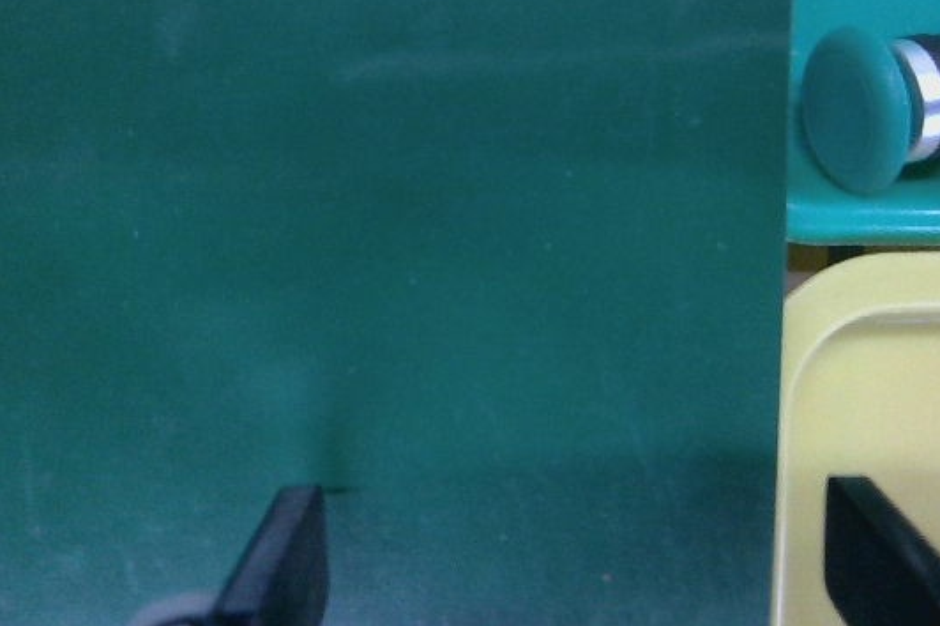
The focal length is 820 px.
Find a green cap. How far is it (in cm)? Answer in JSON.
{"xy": [856, 105], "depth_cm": 18.5}
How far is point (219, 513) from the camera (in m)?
0.15
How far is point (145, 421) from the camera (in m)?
0.14
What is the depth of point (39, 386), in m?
0.14
